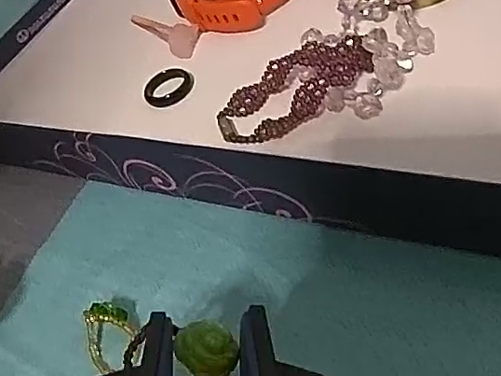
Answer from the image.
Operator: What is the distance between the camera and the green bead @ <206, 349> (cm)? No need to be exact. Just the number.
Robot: 12
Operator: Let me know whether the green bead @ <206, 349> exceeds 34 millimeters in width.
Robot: no
